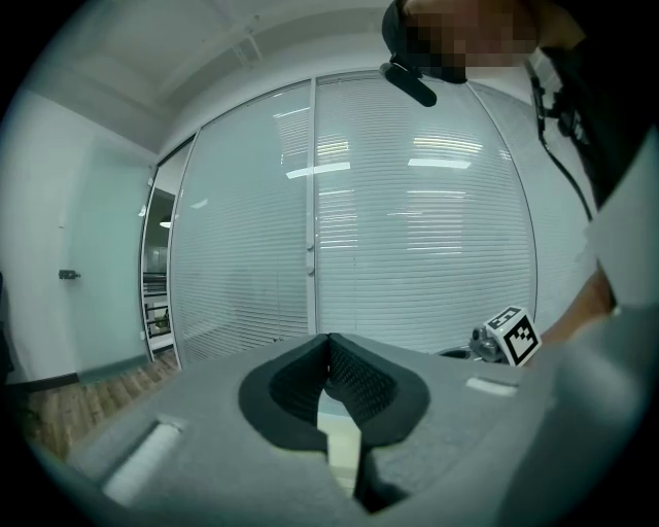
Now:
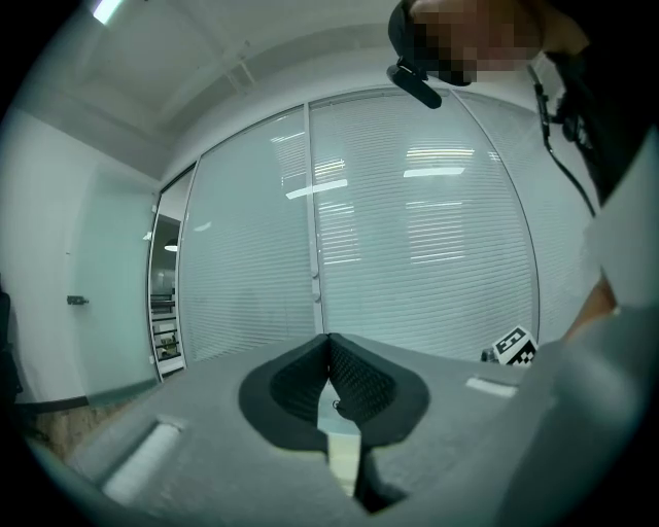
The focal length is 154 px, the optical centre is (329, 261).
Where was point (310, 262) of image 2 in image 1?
[306, 245]
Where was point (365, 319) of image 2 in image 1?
[358, 303]
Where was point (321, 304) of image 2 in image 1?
[315, 283]
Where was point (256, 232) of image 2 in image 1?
[253, 208]
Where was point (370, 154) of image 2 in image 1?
[376, 138]
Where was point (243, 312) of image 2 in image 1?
[235, 290]
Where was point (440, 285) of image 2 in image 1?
[437, 274]
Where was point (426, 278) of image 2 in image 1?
[424, 266]
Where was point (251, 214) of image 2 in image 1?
[249, 190]
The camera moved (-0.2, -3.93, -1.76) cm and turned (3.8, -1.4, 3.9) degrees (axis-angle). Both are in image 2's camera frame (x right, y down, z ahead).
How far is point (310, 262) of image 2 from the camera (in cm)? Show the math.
Same point in image 1: (306, 245)
Lens distortion: small
With the camera's turn undone = (306, 245) rotated by (-3.8, 1.4, -3.9) degrees = (309, 257)
Shift in y = 257 - 262 = -5 px, too small to triangulate
Depth by eye ≈ 64.4 cm
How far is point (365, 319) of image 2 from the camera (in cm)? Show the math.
Same point in image 1: (358, 303)
Lens distortion: small
With the camera's turn undone = (358, 303) rotated by (-3.8, 1.4, -3.9) degrees = (366, 312)
Shift in y = 312 - 319 = -7 px, too small to triangulate
Depth by eye ≈ 59.8 cm
